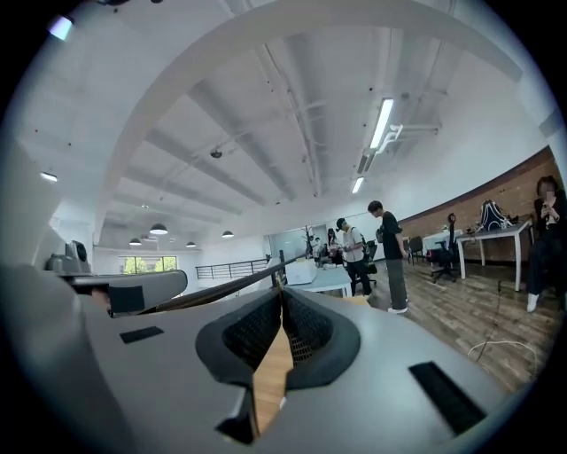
Q: Tell me the distance from the viewpoint to the point at (244, 105).
A: Looking through the camera, the point at (244, 105) is about 5.8ft away.
Q: Tell me the distance from the viewpoint to the point at (229, 184).
A: Looking through the camera, the point at (229, 184) is about 13.5ft away.
Q: Tell me the distance from the viewpoint to the point at (181, 203).
A: Looking through the camera, the point at (181, 203) is about 15.0ft away.
Q: Tell me the distance from the viewpoint to the point at (272, 138).
A: Looking through the camera, the point at (272, 138) is about 8.8ft away.
Q: Tell me the distance from the viewpoint to the point at (182, 193).
A: Looking through the camera, the point at (182, 193) is about 12.8ft away.
Q: Tell me the distance from the viewpoint to the point at (291, 211).
A: Looking through the camera, the point at (291, 211) is about 20.6ft away.
Q: Depth to the point at (226, 113), please.
A: Measured from the camera, the point at (226, 113) is 6.1ft away.
Q: How long would a straight line from the point at (229, 184) to the point at (272, 138) be?
A: A straight line from the point at (229, 184) to the point at (272, 138) would be 7.2ft long.
